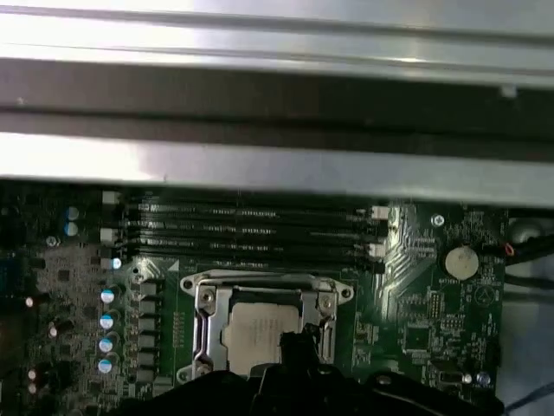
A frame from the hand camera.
Question: Determine whether the surface at [181, 367] is located at a distance greater than 15 cm from the camera.
Answer: yes

Question: What depth does the camera see the motherboard socket at [201, 323] at in cm?
Answer: 20.2

Question: The surface at [389, 311] nearer to the lens than the surface at [378, 393]?
Answer: no

Question: Measure how far the motherboard socket at [201, 323] and the surface at [257, 252] are from each other. [cm]
Answer: 5.3

Question: In this picture, how far from the camera is the surface at [442, 358] in cm?
Answer: 20.9

Question: The surface at [325, 368] vs the surface at [315, 252]: is the first one nearer the camera?
Answer: yes

Question: How far does the surface at [257, 252] lie from the point of view of this shot in cm?
Answer: 20.4

